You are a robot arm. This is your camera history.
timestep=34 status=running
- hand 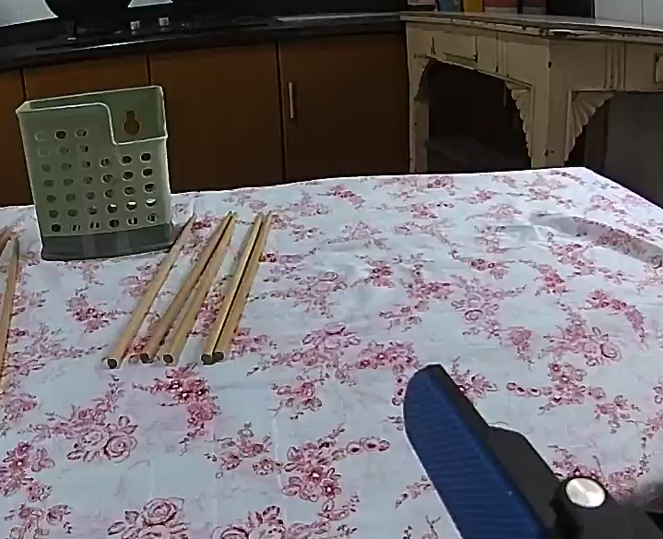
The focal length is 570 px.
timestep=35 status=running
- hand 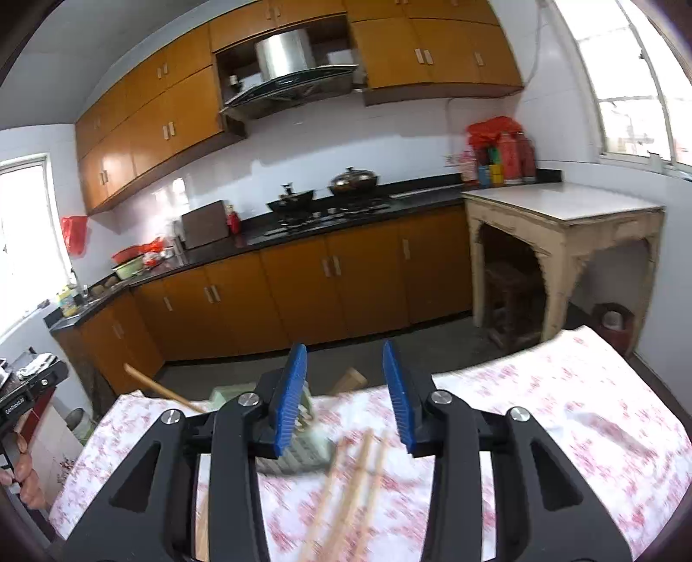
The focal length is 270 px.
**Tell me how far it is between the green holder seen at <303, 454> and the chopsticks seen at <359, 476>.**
0.3 ft

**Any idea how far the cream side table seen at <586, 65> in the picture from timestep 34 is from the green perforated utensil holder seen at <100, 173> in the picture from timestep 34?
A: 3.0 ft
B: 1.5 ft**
A

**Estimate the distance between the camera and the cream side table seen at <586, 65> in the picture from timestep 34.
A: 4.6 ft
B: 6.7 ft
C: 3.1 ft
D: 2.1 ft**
C

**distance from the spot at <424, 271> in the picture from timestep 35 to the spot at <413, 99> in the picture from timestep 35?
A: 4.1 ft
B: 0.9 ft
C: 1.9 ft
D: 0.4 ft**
A

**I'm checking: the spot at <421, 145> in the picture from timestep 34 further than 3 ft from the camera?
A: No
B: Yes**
B

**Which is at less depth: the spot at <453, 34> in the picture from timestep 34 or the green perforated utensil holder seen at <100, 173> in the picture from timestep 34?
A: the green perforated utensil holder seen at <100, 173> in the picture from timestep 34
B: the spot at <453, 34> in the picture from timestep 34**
A

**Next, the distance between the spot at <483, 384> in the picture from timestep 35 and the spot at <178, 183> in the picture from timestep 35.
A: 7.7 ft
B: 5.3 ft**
A

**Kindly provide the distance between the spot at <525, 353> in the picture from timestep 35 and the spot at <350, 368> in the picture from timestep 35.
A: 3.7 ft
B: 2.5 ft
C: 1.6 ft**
A

